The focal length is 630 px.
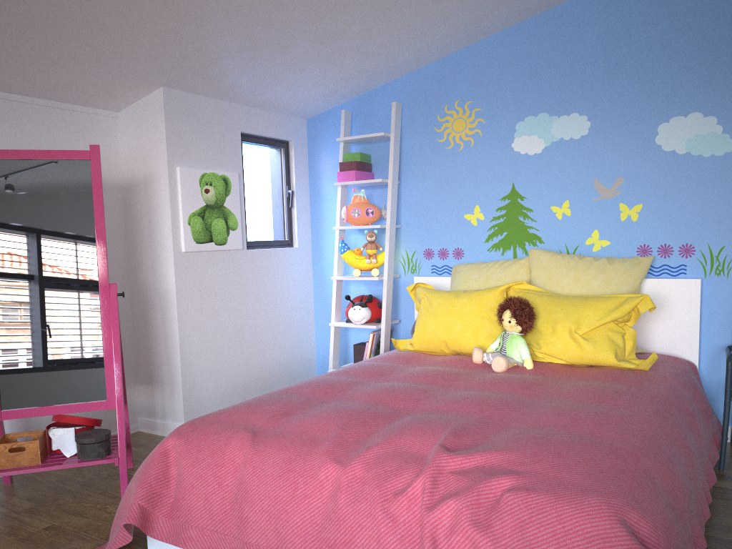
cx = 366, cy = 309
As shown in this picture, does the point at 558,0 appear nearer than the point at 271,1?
No

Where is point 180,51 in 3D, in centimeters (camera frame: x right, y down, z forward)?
(-84, -117, 288)

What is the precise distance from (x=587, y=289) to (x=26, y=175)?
2.56m

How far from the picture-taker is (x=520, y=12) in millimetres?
3298

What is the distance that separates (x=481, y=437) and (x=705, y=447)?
1.19m

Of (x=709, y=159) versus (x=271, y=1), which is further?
(x=709, y=159)

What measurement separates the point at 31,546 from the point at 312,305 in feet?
7.94

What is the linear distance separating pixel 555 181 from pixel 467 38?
3.05ft

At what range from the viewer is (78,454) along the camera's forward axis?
265cm

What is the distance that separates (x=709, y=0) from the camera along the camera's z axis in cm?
296

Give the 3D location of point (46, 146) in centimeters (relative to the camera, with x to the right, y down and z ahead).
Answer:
(-155, -79, 308)

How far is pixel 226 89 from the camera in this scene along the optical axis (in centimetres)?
343

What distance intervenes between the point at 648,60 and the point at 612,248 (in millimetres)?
933

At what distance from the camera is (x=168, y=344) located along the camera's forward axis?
3399 millimetres

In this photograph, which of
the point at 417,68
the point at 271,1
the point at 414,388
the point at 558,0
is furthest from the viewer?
the point at 417,68

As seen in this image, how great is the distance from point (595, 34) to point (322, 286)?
2.21 meters

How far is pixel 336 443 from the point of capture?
1.90m

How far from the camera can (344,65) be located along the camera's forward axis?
11.4ft

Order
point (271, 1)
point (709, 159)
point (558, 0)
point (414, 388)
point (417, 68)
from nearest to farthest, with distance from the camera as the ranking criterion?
point (414, 388) → point (271, 1) → point (709, 159) → point (558, 0) → point (417, 68)

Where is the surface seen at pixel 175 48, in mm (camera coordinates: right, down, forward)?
(-854, -1170, 2838)

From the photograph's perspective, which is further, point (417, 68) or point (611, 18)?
point (417, 68)

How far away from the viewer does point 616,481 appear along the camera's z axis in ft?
5.25

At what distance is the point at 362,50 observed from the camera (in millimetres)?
3319
